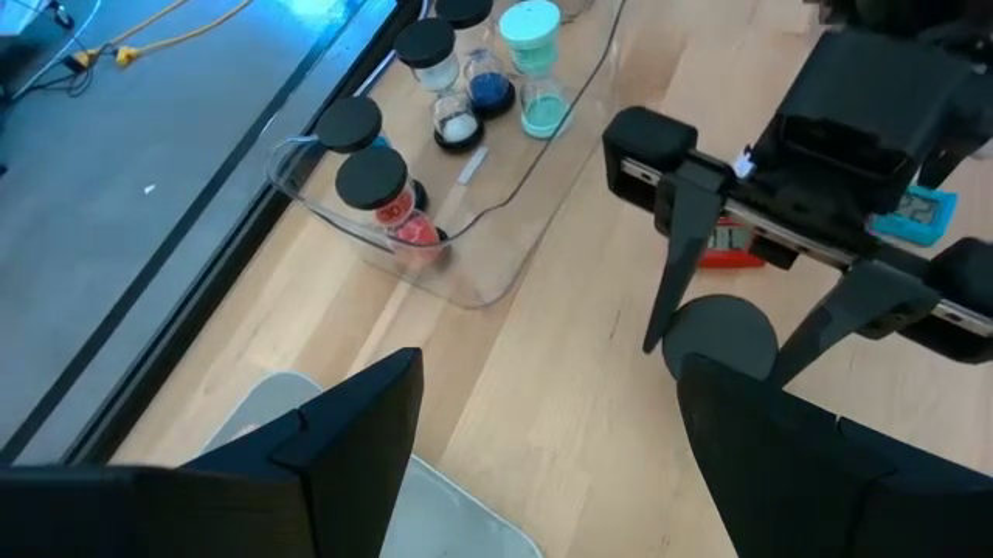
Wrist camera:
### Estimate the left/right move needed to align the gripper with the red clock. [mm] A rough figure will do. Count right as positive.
141

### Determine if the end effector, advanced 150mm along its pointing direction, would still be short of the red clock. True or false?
true

